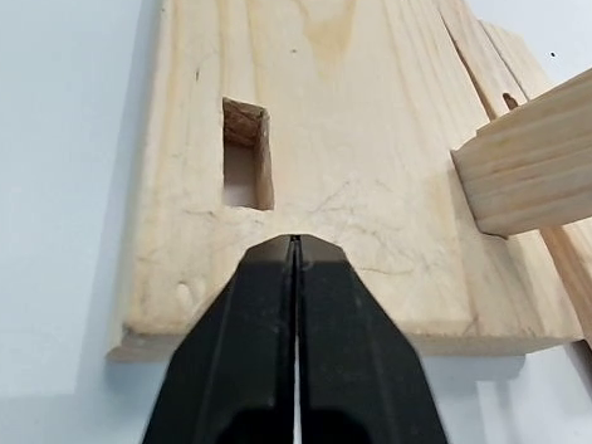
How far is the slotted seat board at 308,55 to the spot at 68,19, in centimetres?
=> Just about 8.6 cm.
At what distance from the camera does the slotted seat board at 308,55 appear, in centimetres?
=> 14.1 cm from the camera.
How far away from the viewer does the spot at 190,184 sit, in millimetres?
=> About 98 mm.
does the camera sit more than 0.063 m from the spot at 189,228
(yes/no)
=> Yes
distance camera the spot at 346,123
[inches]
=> Close to 5.2 in.
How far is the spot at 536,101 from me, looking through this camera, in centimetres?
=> I'd estimate 13.1 cm.
